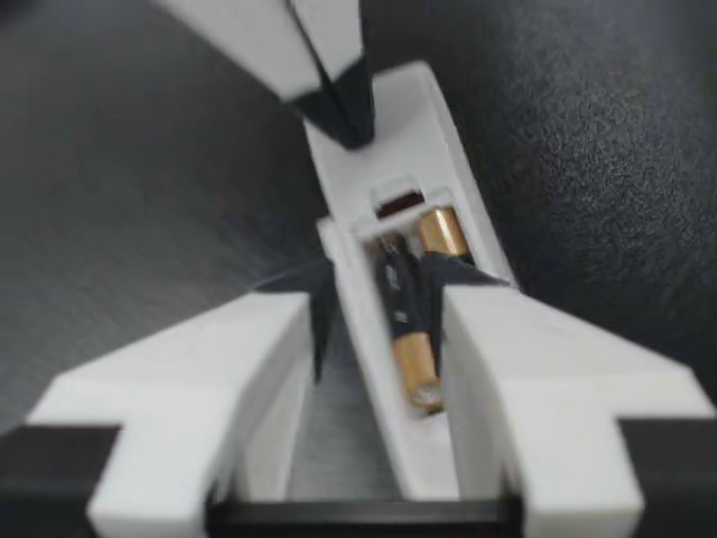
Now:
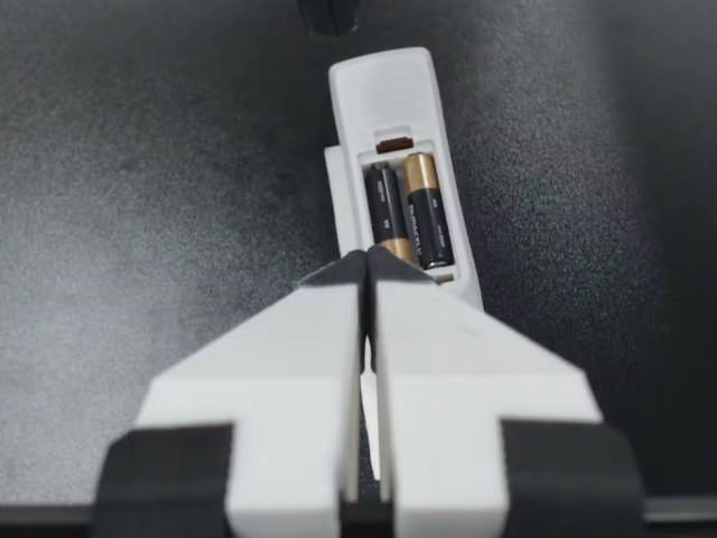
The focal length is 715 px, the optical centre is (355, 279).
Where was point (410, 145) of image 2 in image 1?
[420, 199]
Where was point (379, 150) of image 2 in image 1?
[379, 215]
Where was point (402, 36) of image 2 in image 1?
[395, 54]
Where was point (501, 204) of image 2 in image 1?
[567, 252]
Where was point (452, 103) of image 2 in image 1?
[474, 127]
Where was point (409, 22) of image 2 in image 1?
[401, 35]
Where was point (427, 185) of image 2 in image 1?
[455, 251]
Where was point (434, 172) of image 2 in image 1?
[459, 230]
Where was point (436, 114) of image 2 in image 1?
[449, 150]
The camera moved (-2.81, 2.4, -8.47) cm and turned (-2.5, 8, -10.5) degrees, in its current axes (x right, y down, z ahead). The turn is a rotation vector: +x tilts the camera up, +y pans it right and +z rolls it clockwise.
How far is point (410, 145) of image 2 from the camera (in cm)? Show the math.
Match in image 1: (420, 199)
Lens distortion: small
Corrected for the turn = (420, 199) rotated by (2.5, -8, 10.5) degrees = (337, 172)
Parallax in x = 337 - 410 = -73 px
Pixels from centre = 337 - 355 = -18 px
Depth = (focal length * move right - pixels from centre * move ahead) / parallax = (715 * (-2.81) - (-18) * (-8.47)) / (-73) = (-2009.15 - 152.46) / (-73) = -2161.61 / (-73) = 29.6 cm
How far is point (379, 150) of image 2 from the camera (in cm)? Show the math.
Match in image 1: (379, 215)
Lens distortion: small
Corrected for the turn = (379, 215) rotated by (2.5, -8, 10.5) degrees = (294, 180)
Parallax in x = 294 - 379 = -85 px
Pixels from centre = 294 - 355 = -61 px
Depth = (focal length * move right - pixels from centre * move ahead) / parallax = (715 * (-2.81) - (-61) * (-8.47)) / (-85) = (-2009.15 - 516.67) / (-85) = -2525.82 / (-85) = 29.7 cm
